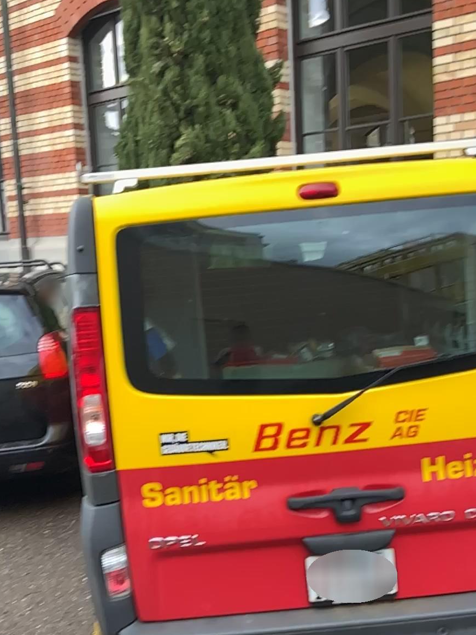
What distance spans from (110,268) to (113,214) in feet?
0.58

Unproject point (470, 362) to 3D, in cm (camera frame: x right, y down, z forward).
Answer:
(77, 15, 288)

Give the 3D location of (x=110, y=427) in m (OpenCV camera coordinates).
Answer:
(-0.43, 0.37, 2.89)

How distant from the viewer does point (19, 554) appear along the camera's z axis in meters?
4.76

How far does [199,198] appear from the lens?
2.93m

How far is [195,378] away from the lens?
289 centimetres

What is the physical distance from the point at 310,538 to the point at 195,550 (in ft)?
1.28

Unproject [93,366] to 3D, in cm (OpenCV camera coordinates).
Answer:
(-49, 16, 293)

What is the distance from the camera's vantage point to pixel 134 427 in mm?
2889

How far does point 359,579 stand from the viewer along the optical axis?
2897 mm

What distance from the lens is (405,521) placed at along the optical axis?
2907 mm

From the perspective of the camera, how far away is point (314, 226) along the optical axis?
2.90 metres

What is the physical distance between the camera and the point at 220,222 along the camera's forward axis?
2.95m

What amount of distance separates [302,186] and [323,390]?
0.68m

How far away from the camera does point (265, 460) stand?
2.89m
